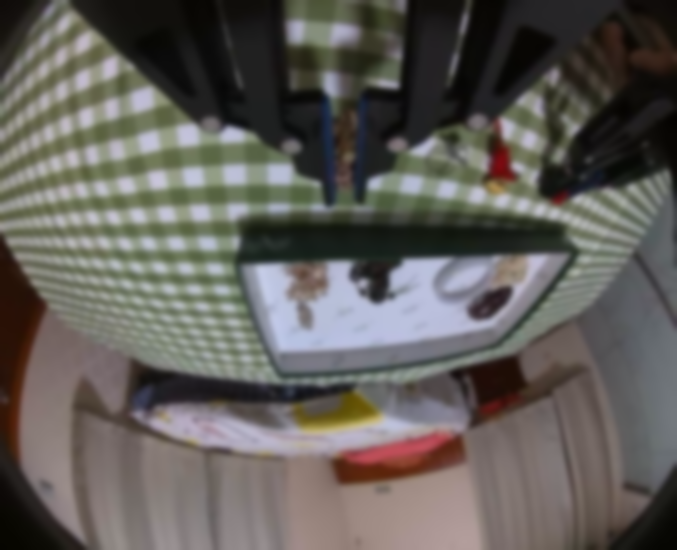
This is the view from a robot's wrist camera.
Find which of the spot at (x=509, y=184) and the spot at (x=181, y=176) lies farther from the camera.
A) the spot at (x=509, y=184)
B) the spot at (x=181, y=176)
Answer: A
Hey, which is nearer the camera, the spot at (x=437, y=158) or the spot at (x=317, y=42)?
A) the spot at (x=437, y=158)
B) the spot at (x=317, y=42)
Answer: B
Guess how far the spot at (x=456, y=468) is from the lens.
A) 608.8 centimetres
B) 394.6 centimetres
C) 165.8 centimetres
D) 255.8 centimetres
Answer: C
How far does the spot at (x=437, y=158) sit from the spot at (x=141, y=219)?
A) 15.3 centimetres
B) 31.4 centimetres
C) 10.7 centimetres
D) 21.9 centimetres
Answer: D
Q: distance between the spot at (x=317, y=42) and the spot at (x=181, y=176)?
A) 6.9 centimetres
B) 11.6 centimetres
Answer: B
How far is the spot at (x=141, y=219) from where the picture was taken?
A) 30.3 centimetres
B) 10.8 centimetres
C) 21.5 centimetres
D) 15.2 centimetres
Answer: D
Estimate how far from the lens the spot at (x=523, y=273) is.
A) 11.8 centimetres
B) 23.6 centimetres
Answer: B
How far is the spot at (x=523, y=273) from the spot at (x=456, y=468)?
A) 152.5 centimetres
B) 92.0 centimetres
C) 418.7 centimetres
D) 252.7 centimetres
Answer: D
